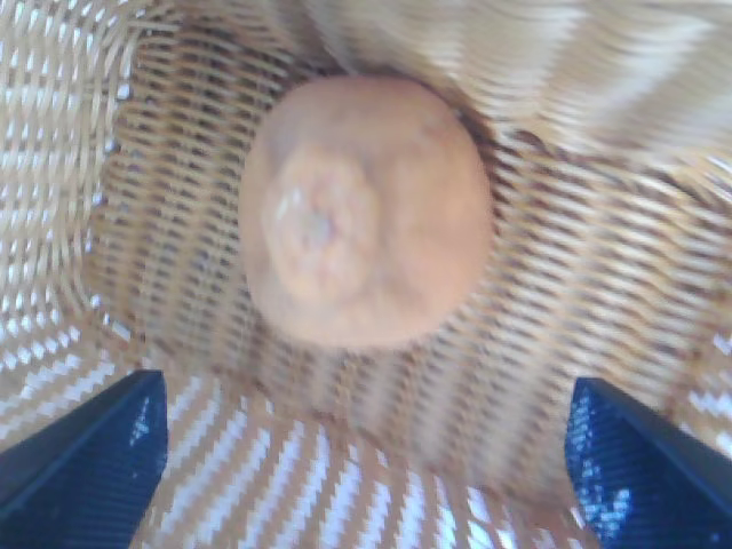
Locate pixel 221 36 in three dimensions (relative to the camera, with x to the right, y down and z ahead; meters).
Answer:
(-0.053, -0.076, 0.204)

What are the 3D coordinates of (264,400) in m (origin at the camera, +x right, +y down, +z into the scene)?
(-0.042, 0.054, 0.221)

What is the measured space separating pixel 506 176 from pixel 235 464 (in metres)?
0.13

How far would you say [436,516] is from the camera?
20.2 cm

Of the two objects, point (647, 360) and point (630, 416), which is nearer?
point (630, 416)

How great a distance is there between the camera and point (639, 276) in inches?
7.43

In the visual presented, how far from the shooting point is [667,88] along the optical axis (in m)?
0.14

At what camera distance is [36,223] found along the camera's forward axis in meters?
0.21

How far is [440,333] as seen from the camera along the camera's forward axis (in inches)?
8.02

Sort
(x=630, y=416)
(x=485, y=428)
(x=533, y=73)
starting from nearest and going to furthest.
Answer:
(x=630, y=416) → (x=533, y=73) → (x=485, y=428)

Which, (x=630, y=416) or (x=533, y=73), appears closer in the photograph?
(x=630, y=416)

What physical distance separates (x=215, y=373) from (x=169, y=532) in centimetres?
6.2

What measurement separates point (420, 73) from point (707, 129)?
0.251 ft

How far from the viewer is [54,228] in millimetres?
218

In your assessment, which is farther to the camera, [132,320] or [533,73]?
[132,320]

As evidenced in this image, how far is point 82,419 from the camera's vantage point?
0.09 meters

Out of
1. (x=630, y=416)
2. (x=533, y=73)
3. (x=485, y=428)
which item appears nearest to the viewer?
(x=630, y=416)

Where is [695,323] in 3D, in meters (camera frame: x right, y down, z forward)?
(0.101, 0.021, 0.188)

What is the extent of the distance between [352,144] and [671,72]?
0.07 metres

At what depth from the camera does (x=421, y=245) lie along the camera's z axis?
6.17 inches

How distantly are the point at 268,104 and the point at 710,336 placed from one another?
0.16 m

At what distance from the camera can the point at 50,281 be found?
0.22 metres

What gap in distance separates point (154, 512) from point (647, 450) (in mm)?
147
